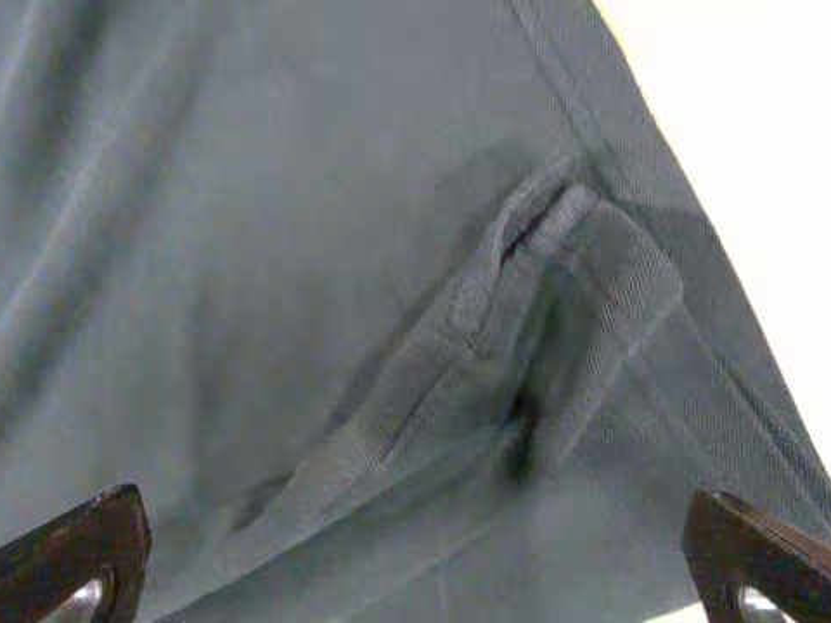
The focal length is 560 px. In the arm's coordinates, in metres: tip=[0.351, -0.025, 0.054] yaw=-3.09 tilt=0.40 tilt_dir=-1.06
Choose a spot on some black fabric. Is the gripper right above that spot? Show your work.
Black fabric: pixel (309, 284)
Spot straight below the gripper: (472, 415)
Error right in the picture ≈ -0.049 m
Error up in the picture ≈ 0.037 m
Picture right, in the arm's axes = (cos(yaw), sin(yaw)) = (cos(-3.09), sin(-3.09)) = (-0.999, -0.052)
Picture up, in the arm's axes = (-sin(yaw), cos(yaw)) = (0.052, -0.999)
Move = error right × picture right + error up × picture up = -0.049 × (-0.999, -0.052) + 0.037 × (0.052, -0.999) = (0.051, -0.034) m
Target = tip + move = (0.351, -0.025) + (0.051, -0.034) = (0.402, -0.059) m
Length of the move = √(0.051² + (-0.034)²) = 0.061 m
Lined up (within 0.02 m)? 0.061 ≥ 0.02, so no
